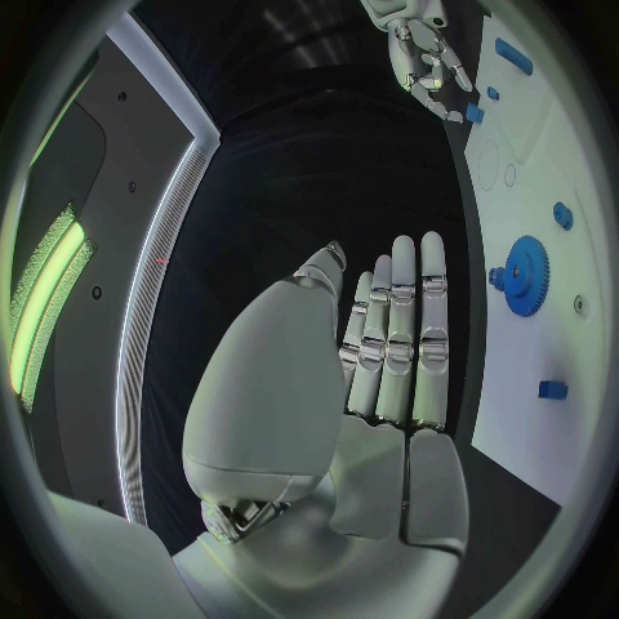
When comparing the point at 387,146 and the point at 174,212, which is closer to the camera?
the point at 387,146

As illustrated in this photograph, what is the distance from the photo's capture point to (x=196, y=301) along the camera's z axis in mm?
816

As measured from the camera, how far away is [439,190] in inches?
20.31

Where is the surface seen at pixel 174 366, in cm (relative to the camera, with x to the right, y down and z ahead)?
(-77.4, 25.8, 79.5)

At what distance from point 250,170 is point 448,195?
3.326 feet

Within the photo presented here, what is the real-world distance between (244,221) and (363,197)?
567mm

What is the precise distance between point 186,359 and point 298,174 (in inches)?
36.96

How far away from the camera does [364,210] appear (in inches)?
23.79

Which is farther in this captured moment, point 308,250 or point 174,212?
point 174,212

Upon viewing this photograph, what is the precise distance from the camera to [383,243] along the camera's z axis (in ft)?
1.832

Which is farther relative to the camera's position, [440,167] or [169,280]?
[169,280]

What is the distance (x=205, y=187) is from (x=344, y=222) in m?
1.114

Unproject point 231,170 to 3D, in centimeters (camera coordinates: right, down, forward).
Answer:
(-53.6, -74.4, 96.3)

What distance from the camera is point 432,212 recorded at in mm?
513

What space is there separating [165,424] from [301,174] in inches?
53.08

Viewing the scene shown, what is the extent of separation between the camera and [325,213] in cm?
65.6

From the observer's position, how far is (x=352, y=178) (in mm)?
649

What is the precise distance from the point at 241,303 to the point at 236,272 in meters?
0.130

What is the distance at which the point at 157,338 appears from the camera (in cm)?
90.4

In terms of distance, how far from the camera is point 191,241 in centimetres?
95.2

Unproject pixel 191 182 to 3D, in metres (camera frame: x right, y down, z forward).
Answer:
(-0.979, -0.831, 1.088)
